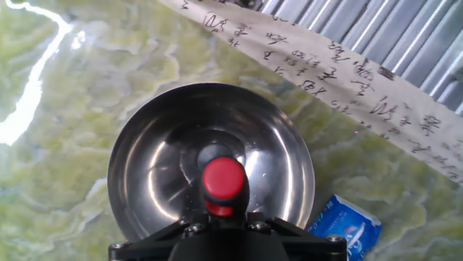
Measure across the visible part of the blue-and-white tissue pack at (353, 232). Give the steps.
Real size: about 10.2 cm
Opposite edges: (322, 210), (373, 246)
Size in the image = sqrt((373 - 322)^2 + (246 - 210)^2) = 62 px
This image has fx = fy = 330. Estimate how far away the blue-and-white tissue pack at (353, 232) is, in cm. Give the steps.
Distance = focal length * real size / size in the image = 330 * 10.2 / 62 = 54.3 cm
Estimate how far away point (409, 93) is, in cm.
55.9
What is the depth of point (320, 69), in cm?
52.0
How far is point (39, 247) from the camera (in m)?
0.59
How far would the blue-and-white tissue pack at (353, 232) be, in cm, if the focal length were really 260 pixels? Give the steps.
Distance = focal length * real size / size in the image = 260 * 10.2 / 62 = 42.8 cm
